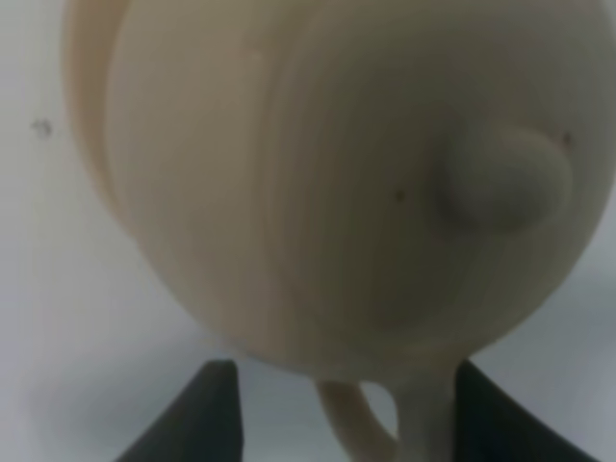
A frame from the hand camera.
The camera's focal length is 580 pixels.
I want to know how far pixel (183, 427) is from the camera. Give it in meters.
0.090 meters
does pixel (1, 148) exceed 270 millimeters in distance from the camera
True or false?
False
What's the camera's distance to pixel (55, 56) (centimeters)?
12.6 centimeters
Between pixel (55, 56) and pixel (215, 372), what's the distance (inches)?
3.0 inches
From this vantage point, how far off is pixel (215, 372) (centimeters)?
10.8 centimeters
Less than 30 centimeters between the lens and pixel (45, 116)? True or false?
True
